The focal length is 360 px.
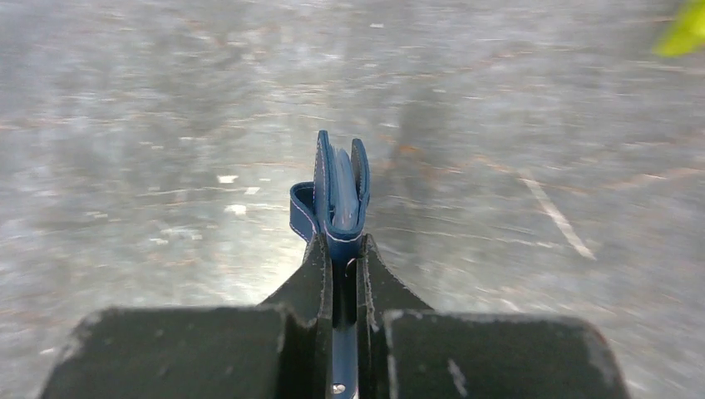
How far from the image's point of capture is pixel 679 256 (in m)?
0.22

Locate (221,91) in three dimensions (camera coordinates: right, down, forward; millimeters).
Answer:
(-97, -82, 269)

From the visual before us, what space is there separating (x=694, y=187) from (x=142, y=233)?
38.1 cm

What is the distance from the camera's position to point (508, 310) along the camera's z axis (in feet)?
0.78

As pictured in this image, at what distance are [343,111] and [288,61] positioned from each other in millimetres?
55

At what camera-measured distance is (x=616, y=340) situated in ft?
0.74

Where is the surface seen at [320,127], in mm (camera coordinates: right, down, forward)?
(-21, -52, 255)

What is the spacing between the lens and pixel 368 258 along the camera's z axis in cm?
11.4

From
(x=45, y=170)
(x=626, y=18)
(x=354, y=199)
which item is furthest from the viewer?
(x=45, y=170)

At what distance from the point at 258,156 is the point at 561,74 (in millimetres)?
210

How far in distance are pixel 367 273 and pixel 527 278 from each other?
17.5 centimetres

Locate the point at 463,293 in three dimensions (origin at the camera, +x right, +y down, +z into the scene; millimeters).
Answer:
(76, 62, 241)

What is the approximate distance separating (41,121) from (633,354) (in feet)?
1.56

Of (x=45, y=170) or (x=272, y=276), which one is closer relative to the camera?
(x=272, y=276)

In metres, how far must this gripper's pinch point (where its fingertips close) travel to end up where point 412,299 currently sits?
0.07

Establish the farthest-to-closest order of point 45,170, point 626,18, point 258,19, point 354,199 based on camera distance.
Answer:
1. point 45,170
2. point 258,19
3. point 626,18
4. point 354,199

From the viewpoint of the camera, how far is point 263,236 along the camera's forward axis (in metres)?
0.27

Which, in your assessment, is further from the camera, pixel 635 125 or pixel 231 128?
pixel 231 128

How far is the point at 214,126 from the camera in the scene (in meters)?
0.27

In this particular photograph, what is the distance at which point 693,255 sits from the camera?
21.5 centimetres

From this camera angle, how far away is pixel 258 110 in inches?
10.38

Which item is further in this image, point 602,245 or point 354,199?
point 602,245

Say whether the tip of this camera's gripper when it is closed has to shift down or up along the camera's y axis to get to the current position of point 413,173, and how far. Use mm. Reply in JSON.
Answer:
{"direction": "up", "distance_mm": 35}

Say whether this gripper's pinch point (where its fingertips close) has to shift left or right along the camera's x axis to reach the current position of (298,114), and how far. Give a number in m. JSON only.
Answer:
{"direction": "left", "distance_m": 0.036}

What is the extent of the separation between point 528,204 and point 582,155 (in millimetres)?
44

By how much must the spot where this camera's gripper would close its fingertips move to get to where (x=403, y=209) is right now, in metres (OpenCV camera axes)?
(0.038, -0.011, 0.097)

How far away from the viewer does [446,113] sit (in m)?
0.24
